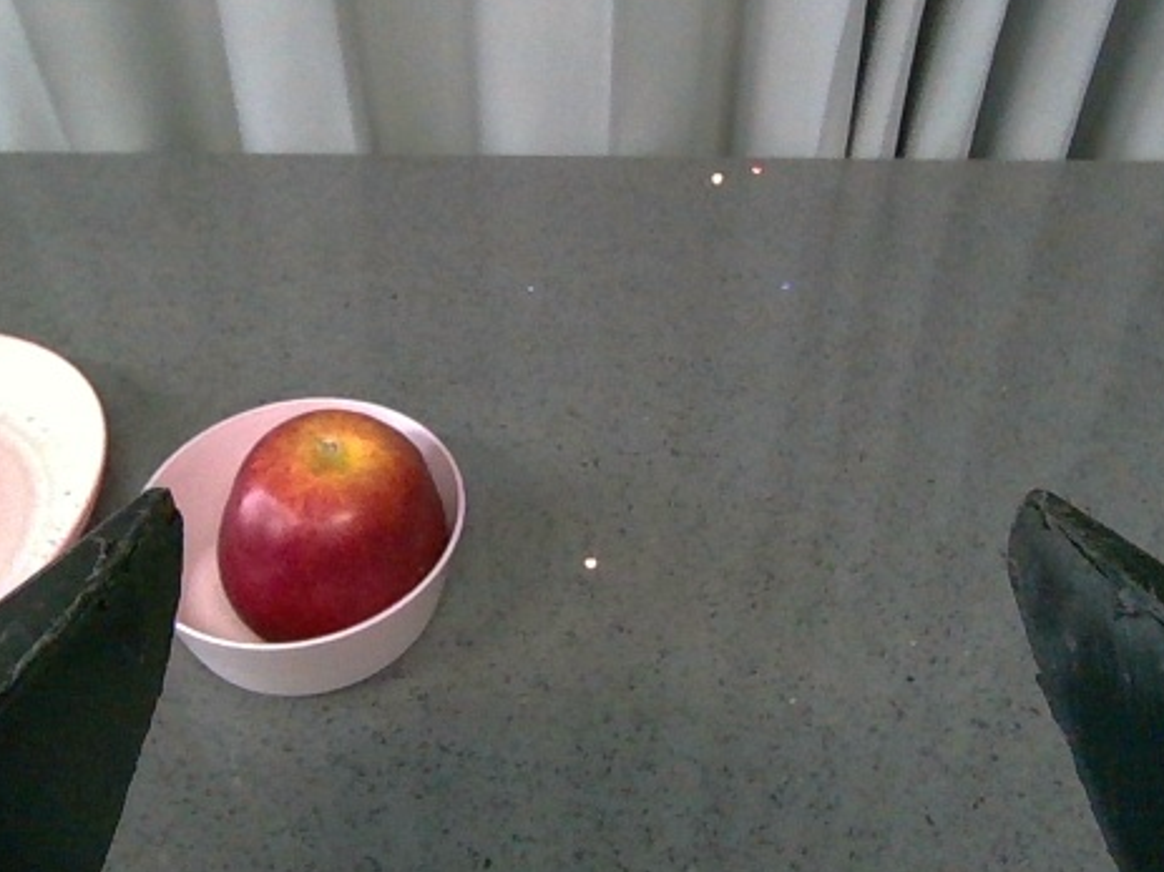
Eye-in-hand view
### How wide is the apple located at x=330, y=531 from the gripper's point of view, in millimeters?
Roughly 81 mm

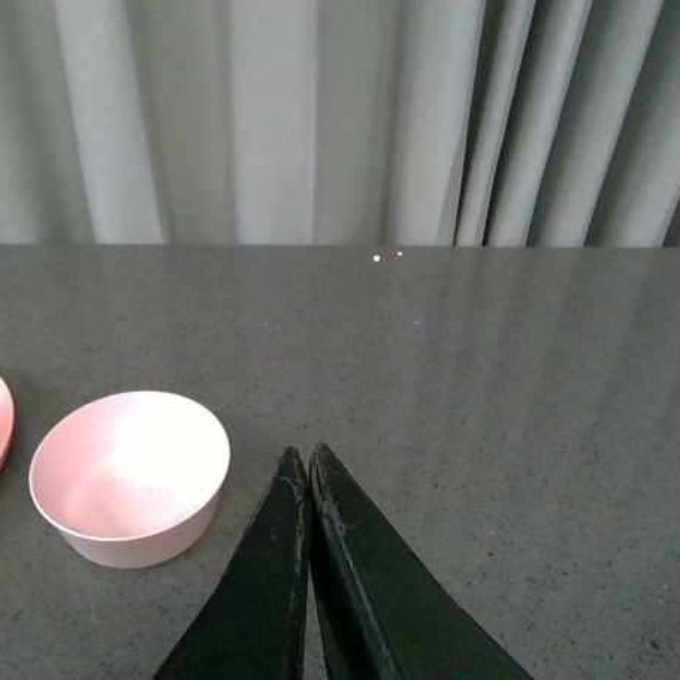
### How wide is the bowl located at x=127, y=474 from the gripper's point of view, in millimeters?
Roughly 123 mm

